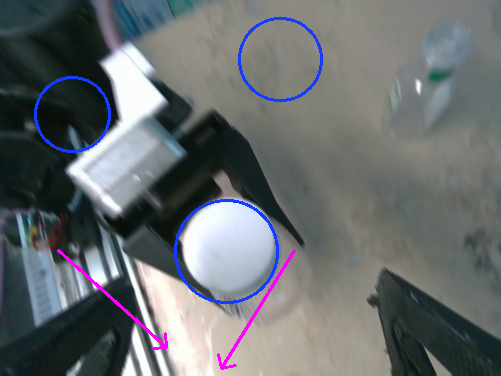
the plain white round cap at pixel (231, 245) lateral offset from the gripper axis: 0.01 m to the left
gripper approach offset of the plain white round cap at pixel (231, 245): 0.03 m
